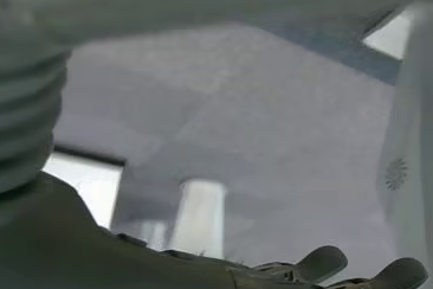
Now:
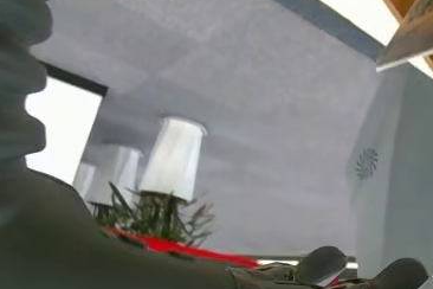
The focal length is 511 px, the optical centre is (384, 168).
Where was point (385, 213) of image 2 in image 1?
[423, 219]
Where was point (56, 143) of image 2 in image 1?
hidden
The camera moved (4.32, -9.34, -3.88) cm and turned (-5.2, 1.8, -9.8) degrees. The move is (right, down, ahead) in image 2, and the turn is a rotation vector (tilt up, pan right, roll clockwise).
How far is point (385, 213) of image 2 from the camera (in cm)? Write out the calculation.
Match in image 1: (423, 219)
Lens distortion: small
Corrected for the turn = (423, 219) rotated by (5.2, -1.8, 9.8) degrees = (402, 177)
Shift in y = 177 - 213 = -36 px
Pixels from centre = 177 - 168 = 9 px
Depth = (focal length * move down - pixels from centre * move ahead) / shift = (511 * (-9.34) - 9 * (-3.88)) / (-36) = (-4772.74 - (-34.92)) / (-36) = -4737.82 / (-36) = 131.6 cm
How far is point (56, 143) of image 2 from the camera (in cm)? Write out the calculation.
Match in image 1: hidden, so can't triangulate
Depth: about 239.3 cm
